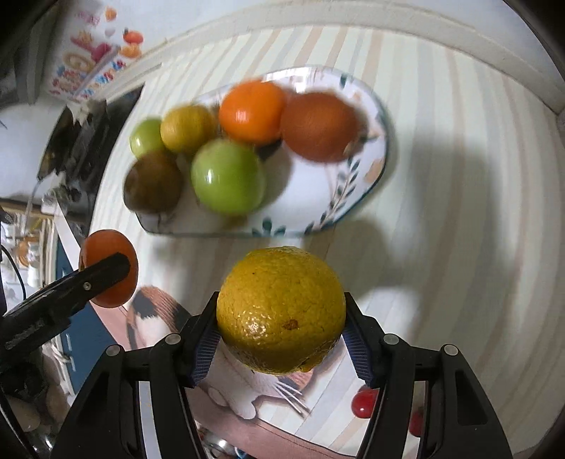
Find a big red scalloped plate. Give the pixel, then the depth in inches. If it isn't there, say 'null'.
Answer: null
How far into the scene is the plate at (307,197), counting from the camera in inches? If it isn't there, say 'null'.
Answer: Depth: 6.0 inches.
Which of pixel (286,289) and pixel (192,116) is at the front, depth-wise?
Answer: Pixel (286,289), I think.
